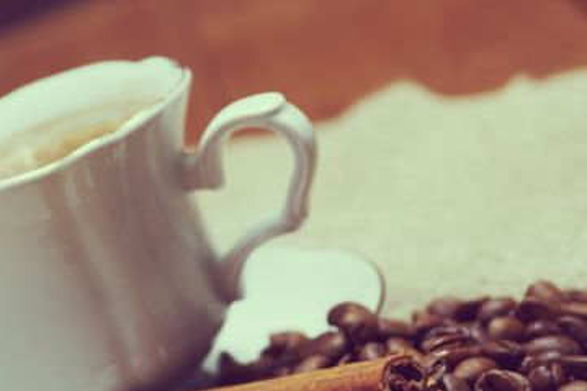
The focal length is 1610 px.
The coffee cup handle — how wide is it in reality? about 28 mm
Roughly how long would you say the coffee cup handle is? about 46 mm
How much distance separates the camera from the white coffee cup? about 341 mm
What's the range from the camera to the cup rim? about 327 mm
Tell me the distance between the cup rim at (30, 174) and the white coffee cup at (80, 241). about 21 mm
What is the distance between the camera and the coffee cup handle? about 361 mm
